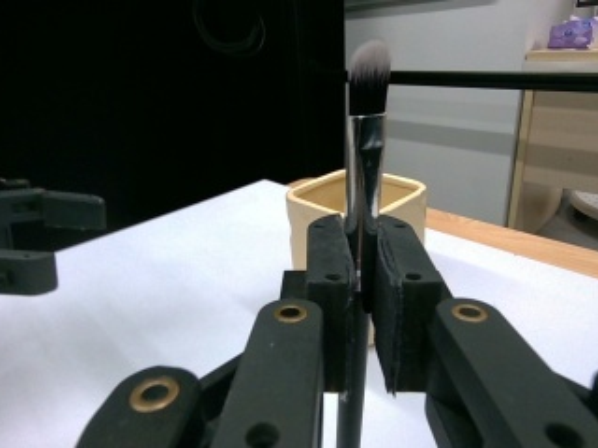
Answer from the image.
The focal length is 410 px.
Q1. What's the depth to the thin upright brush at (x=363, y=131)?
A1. 0.3 ft

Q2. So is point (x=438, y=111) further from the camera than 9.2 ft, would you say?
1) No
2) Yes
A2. 1)

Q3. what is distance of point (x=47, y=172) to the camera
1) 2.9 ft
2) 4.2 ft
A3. 2)

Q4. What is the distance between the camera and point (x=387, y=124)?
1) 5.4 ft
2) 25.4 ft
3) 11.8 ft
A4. 1)

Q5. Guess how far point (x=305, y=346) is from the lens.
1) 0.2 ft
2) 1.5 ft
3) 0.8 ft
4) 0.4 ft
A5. 1)

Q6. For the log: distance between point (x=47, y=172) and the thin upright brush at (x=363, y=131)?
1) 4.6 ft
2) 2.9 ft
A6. 1)

